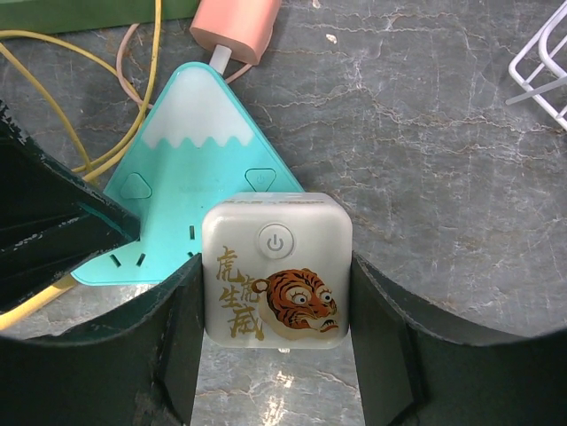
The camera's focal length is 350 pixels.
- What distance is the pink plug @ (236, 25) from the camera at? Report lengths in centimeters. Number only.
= 19.6
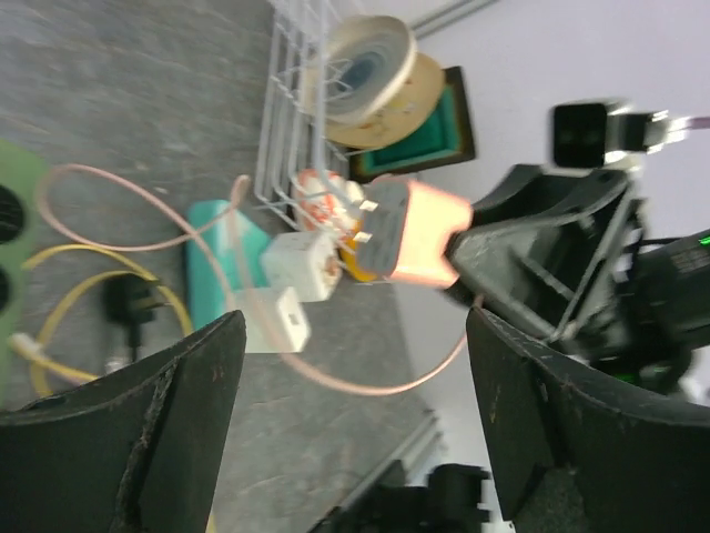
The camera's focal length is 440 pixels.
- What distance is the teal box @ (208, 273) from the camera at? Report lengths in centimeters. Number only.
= 36.7
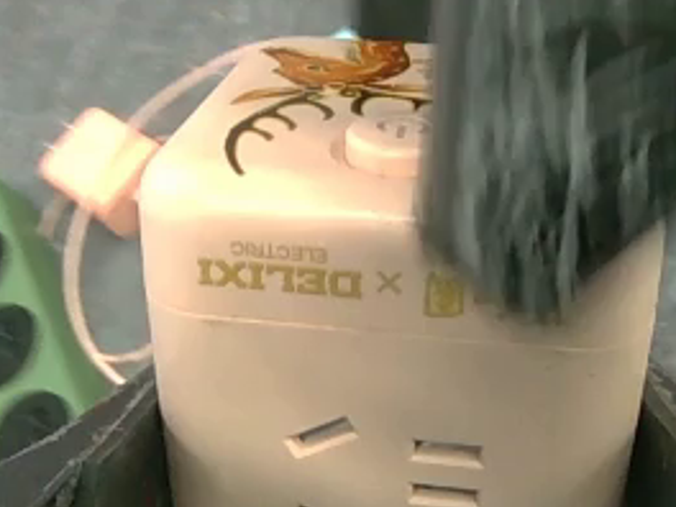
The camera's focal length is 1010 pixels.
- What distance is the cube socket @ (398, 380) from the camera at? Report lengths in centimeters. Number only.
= 10.7
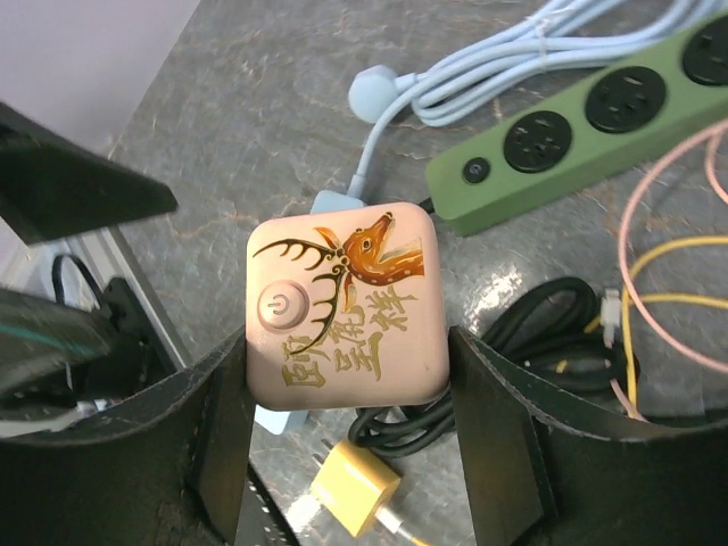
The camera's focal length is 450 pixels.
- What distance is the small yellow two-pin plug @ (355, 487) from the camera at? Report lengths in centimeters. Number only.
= 27.1
